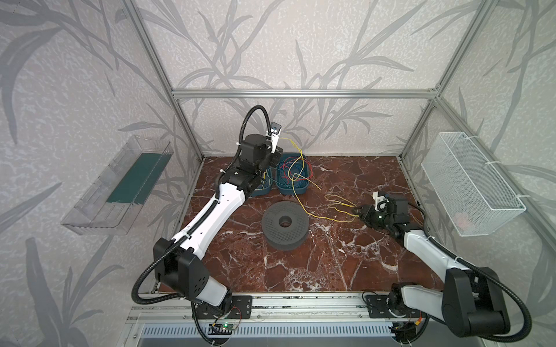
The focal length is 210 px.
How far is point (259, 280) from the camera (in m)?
0.81
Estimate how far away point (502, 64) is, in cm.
69.8
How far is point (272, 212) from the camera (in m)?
0.93
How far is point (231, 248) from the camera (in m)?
0.89
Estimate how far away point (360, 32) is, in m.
0.80
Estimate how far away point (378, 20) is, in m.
0.77
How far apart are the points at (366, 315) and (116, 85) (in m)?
1.14
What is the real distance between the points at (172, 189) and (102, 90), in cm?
49.5
